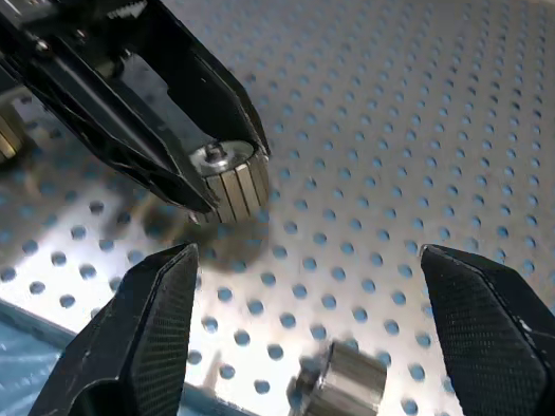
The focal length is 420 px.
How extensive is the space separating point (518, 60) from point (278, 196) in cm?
22.3

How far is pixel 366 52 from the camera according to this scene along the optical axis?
29.1 centimetres

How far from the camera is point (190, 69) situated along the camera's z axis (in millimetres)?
178

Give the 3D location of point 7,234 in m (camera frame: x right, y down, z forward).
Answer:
(-0.123, 0.012, 0.183)

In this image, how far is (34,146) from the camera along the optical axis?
0.692 feet

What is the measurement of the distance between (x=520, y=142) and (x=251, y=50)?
0.180 meters

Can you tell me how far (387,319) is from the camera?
0.620 ft

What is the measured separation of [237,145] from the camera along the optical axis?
0.604 feet

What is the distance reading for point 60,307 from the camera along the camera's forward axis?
0.170 metres

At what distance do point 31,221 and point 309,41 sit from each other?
0.681 feet

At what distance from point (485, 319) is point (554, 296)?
0.547ft

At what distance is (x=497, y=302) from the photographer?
73 mm

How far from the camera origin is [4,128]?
0.192 meters

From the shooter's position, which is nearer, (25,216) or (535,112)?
(25,216)

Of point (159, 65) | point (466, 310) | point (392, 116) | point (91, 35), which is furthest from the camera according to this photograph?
point (392, 116)

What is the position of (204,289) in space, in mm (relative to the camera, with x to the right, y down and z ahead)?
(-33, 37, 185)

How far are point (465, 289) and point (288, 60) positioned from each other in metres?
0.224

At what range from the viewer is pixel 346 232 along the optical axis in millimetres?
212

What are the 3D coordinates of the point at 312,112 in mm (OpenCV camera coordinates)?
(20, -57, 254)

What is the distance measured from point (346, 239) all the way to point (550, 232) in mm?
115

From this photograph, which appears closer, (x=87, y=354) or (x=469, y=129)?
(x=87, y=354)

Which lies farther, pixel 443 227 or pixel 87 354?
pixel 443 227

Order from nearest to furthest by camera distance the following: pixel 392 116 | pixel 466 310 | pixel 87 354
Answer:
1. pixel 87 354
2. pixel 466 310
3. pixel 392 116
